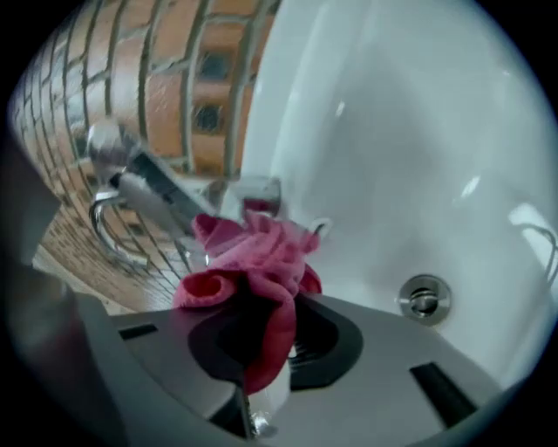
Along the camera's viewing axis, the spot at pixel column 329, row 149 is 0.16m out.
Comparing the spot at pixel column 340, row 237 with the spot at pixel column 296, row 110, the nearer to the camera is the spot at pixel column 296, row 110.
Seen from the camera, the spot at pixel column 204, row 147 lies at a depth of 0.15m.
